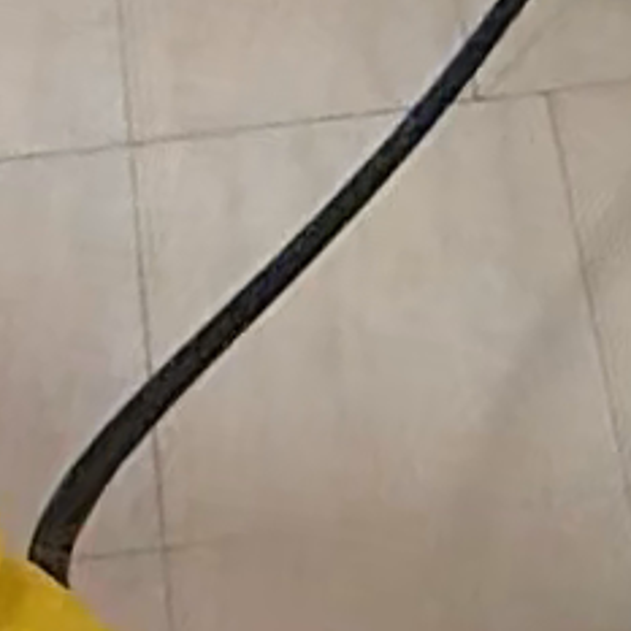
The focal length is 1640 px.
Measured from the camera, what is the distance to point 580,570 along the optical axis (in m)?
1.062

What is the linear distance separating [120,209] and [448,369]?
0.861ft

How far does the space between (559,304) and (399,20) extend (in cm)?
24.6

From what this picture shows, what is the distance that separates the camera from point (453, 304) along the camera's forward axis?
1122 mm

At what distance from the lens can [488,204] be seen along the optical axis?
3.757ft

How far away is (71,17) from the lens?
1.225 metres

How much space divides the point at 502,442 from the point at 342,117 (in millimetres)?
263

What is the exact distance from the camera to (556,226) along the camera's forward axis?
3.729 ft

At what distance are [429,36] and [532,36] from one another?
0.079 metres

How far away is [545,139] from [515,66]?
69 millimetres

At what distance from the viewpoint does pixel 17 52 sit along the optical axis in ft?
3.982

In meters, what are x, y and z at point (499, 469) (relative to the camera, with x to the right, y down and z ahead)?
(0.122, 0.102, 1.092)

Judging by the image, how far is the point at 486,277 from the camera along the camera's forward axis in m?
1.124

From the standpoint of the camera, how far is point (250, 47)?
3.970 feet

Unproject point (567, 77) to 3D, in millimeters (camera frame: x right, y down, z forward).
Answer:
(182, -173, 1189)

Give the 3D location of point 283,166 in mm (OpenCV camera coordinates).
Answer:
(-23, -107, 1175)

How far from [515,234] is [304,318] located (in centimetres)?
15.7

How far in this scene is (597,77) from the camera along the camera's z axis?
1.187 metres
